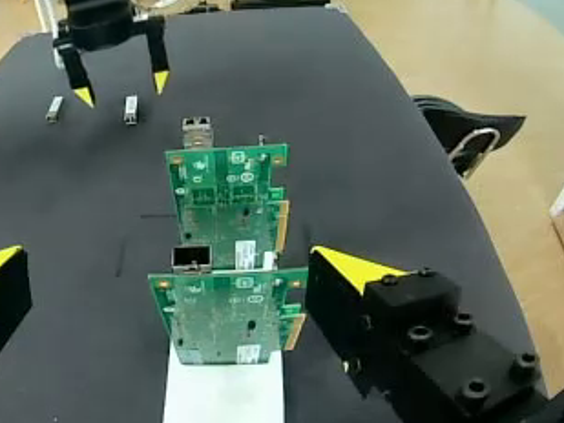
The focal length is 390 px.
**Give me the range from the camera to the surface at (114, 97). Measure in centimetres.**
47.1 cm.

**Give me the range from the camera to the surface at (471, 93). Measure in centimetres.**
183.3 cm.

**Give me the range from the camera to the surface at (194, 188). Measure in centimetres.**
21.3 cm.

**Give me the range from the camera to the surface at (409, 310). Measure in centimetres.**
7.8 cm.

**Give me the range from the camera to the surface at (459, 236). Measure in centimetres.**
34.8 cm.

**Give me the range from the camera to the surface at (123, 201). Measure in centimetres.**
35.8 cm.

